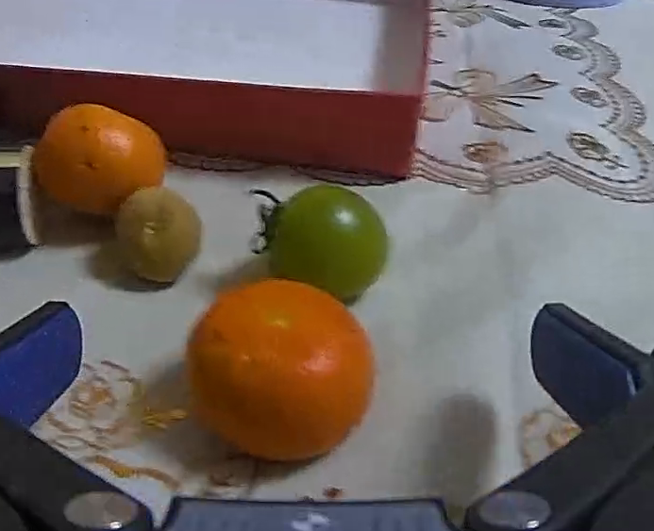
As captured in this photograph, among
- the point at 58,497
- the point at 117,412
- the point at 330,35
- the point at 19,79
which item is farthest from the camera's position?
the point at 330,35

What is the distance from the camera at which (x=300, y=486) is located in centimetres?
15.4

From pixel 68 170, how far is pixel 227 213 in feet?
0.184

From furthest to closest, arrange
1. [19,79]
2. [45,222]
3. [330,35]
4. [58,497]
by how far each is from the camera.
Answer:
[330,35]
[19,79]
[45,222]
[58,497]

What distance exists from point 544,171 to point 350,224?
0.107m

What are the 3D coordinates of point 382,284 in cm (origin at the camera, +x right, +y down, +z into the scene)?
(1.7, 0.6, 21.0)

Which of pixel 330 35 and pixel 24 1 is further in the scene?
pixel 24 1

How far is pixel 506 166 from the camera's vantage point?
262 mm

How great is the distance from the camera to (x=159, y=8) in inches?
14.84

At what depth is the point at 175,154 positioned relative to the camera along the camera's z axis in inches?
10.29

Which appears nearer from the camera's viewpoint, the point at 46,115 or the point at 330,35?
the point at 46,115

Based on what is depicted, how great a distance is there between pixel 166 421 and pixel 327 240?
0.064m

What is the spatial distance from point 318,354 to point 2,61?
26.6 centimetres

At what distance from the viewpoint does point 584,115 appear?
29.7cm

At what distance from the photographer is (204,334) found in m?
0.153

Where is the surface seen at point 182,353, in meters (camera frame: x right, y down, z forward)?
(-0.038, 0.024, 0.185)

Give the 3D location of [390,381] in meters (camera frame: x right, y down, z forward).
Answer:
(0.016, 0.030, 0.180)

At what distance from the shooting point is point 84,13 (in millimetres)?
371

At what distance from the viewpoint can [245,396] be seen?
0.476 feet

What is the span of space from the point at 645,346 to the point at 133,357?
14.2 centimetres

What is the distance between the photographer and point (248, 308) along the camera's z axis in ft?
0.507

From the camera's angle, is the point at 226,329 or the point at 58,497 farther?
the point at 226,329

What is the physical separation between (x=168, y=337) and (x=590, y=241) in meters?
0.139
